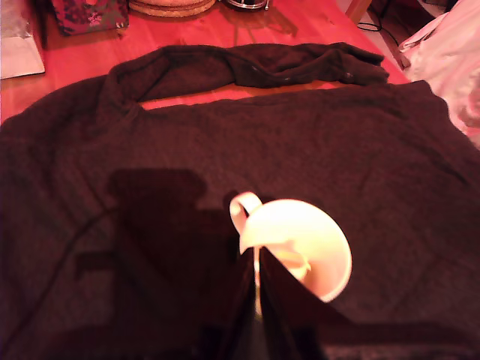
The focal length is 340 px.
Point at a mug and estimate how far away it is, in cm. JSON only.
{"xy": [304, 238], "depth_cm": 28.4}
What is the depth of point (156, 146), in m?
0.38
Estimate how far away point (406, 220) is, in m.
0.36
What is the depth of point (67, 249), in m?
0.30
